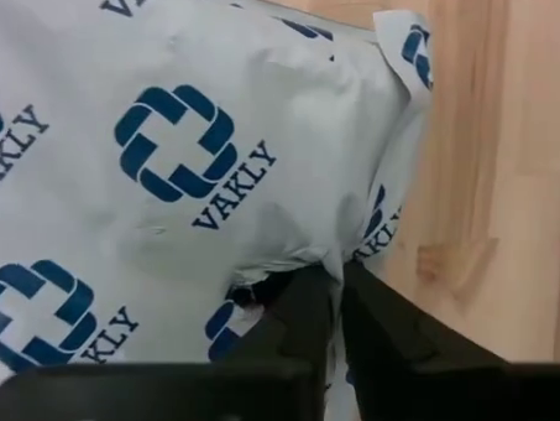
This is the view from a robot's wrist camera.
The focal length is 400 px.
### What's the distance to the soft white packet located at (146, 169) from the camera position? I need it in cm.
8.7 cm

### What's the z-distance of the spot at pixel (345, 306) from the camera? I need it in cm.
8.9 cm

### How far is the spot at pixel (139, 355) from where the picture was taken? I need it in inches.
3.7 in

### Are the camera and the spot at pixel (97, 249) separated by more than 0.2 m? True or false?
false

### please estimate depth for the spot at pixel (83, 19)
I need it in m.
0.082 m

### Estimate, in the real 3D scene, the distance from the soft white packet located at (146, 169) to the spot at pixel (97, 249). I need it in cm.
2.1 cm

